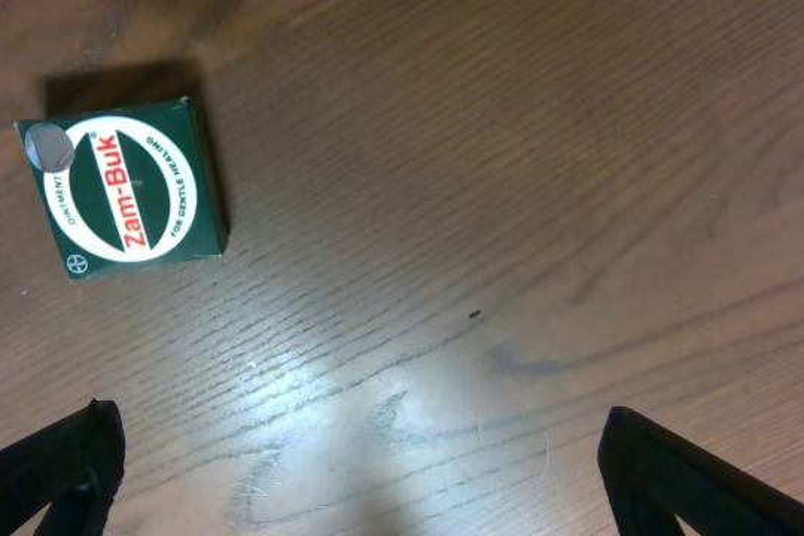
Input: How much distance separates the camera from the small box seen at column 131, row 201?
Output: Estimated at 0.183 meters.
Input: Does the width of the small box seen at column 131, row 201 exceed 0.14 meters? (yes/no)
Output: No
